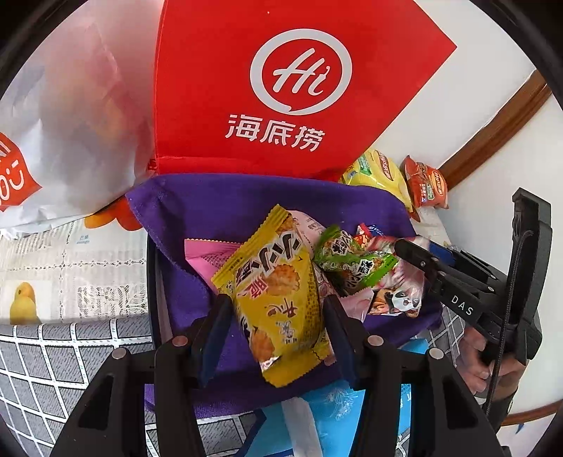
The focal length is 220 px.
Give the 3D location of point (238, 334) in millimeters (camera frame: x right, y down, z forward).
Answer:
(-33, 75, 169)

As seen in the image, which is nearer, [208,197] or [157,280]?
[157,280]

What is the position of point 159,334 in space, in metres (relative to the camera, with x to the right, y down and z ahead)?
(-0.084, 0.064, 0.128)

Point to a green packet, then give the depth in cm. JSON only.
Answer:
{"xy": [355, 260], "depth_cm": 18.6}

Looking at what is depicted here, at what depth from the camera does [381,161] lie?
0.337 metres

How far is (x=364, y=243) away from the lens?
243 millimetres

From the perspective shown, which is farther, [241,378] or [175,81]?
[241,378]

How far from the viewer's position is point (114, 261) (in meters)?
0.162

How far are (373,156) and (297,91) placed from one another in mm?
237

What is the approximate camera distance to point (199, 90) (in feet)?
0.412

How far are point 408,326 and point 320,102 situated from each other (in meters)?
0.258

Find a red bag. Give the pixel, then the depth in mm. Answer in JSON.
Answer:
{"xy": [281, 88], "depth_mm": 141}

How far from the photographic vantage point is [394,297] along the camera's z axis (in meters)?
0.219

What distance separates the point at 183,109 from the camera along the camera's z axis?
13.7cm

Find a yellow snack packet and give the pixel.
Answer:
(278, 302)

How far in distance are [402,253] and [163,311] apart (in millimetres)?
220

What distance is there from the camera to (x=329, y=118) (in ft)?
0.578

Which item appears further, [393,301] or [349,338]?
[393,301]

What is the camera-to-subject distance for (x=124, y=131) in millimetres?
142

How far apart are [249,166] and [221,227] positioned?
0.231ft

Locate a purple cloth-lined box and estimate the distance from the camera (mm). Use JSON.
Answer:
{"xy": [225, 207], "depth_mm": 218}
